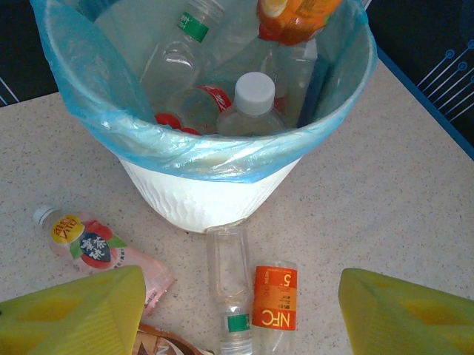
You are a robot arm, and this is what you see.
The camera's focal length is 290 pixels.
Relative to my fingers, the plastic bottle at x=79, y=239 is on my left.
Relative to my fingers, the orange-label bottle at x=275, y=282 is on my right.
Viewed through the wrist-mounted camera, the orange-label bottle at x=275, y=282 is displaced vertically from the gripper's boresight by 22.2cm down.
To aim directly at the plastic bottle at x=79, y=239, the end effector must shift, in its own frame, down.
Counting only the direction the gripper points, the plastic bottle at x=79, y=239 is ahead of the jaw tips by 21.3cm.
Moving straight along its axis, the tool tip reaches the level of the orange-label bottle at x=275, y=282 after 20.6cm.
